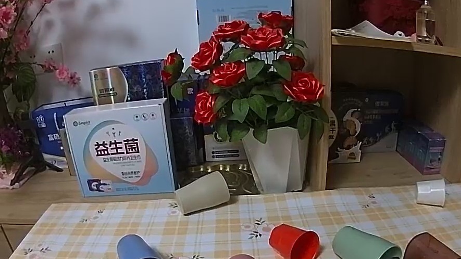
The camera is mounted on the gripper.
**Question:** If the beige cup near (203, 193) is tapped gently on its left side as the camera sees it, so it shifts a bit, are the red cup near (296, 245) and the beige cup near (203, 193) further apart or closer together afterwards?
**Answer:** closer together

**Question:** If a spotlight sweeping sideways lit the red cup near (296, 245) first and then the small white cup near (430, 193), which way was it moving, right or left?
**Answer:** right

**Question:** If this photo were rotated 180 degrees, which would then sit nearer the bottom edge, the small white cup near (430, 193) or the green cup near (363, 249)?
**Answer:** the small white cup

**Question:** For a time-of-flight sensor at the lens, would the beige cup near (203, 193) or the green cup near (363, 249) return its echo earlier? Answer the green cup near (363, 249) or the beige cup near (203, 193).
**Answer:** the green cup

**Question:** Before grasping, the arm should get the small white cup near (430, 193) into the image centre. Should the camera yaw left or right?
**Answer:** right

